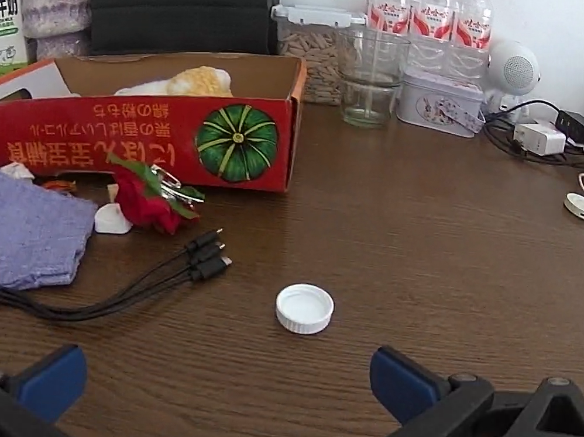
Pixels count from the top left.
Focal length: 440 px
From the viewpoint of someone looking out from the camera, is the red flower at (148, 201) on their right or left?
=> left
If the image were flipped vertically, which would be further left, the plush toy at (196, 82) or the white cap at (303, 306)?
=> the plush toy
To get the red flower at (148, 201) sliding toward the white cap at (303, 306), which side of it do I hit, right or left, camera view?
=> left
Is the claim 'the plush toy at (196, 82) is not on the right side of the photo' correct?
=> yes
